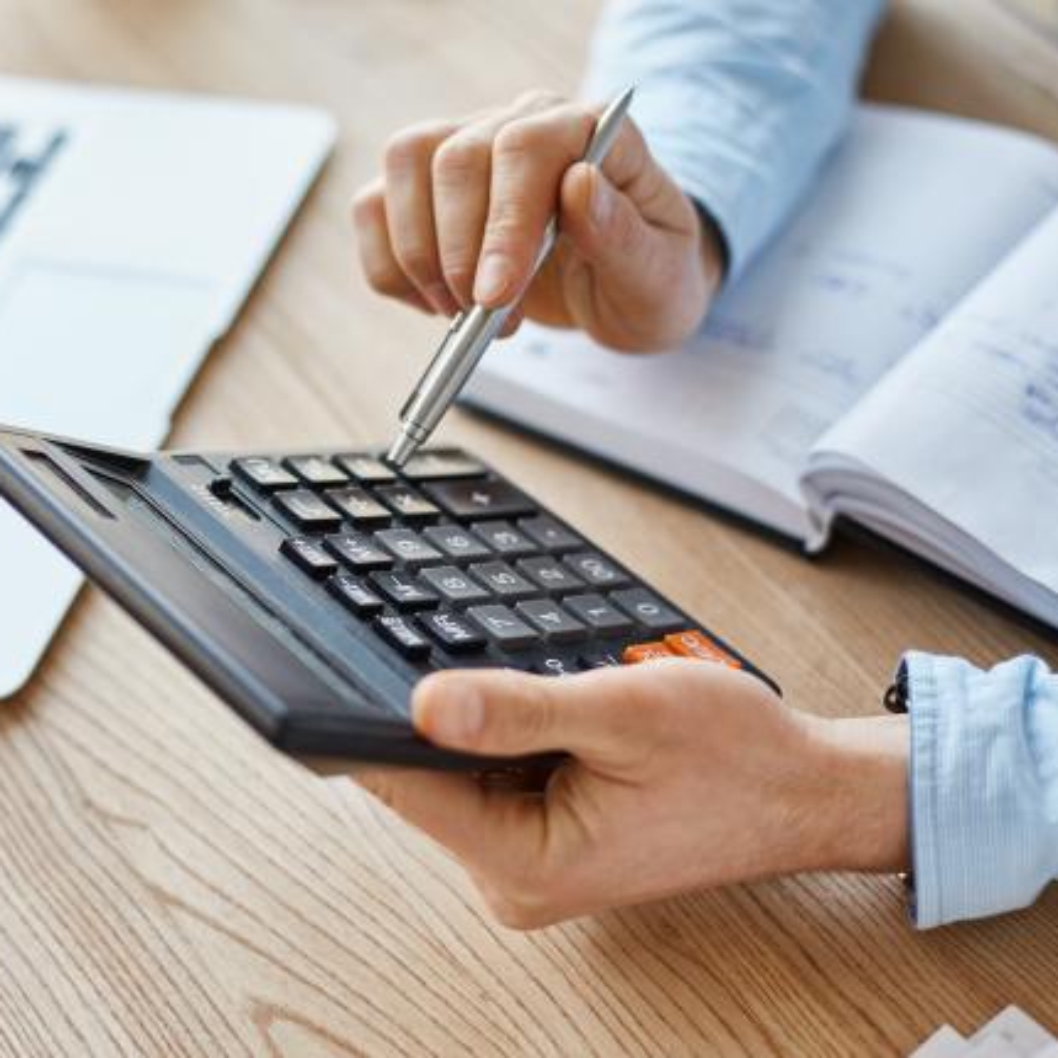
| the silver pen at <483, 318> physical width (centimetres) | 1 |
